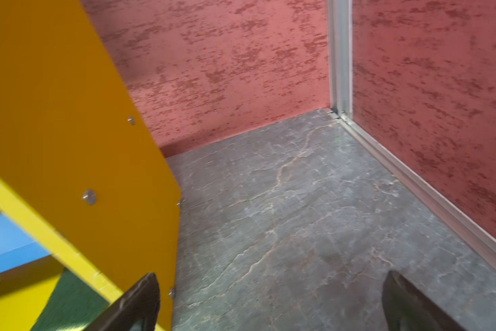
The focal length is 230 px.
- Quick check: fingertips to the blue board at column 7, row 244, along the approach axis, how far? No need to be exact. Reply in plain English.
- 3 cm forward.
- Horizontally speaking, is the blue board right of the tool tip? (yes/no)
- No
